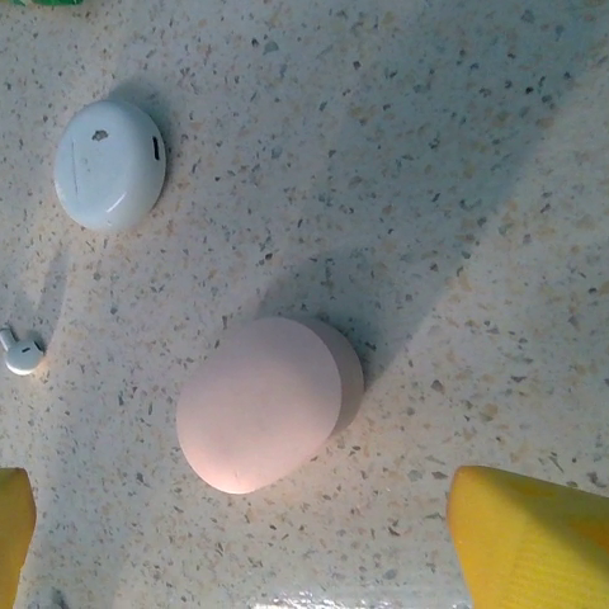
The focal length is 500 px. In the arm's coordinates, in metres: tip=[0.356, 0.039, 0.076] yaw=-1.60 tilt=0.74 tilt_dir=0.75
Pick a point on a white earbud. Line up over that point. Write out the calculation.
White earbud: at (20, 352)
Going straight down, the gripper lands at: (328, 448)
Offset right in the picture: about -0.155 m
Offset up in the picture: about 0.022 m
Picture right, in the arm's axes = (cos(yaw), sin(yaw)) = (cos(-1.60), sin(-1.60)) = (-0.029, -1.000)
Picture up, in the arm's axes = (-sin(yaw), cos(yaw)) = (1.000, -0.029)
Move = offset right * picture right + offset up * picture up = -0.155 * (-0.029, -1.000) + 0.022 * (1.000, -0.029) = (0.026, 0.154) m
New position = tip + move = (0.356, 0.039) + (0.026, 0.154) = (0.382, 0.193) m
Length of the move = sqrt(0.026^2 + 0.154^2) = 0.156 m
Lined up before moving (within 0.02 m)? 0.156 >= 0.02, so no
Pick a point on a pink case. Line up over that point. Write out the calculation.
Pink case: at (263, 402)
Going straight down, the gripper lands at: (328, 448)
Offset right in the picture: about -0.017 m
Offset up in the picture: about 0.011 m
Picture right, in the arm's axes = (cos(yaw), sin(yaw)) = (cos(-1.60), sin(-1.60)) = (-0.029, -1.000)
Picture up, in the arm's axes = (-sin(yaw), cos(yaw)) = (1.000, -0.029)
Move = offset right * picture right + offset up * picture up = -0.017 * (-0.029, -1.000) + 0.011 * (1.000, -0.029) = (0.011, 0.017) m
New position = tip + move = (0.356, 0.039) + (0.011, 0.017) = (0.367, 0.056) m
Length of the move = sqrt(0.011^2 + 0.017^2) = 0.02025 m
Lined up before moving (within 0.02 m)? 0.02025 >= 0.02, so no
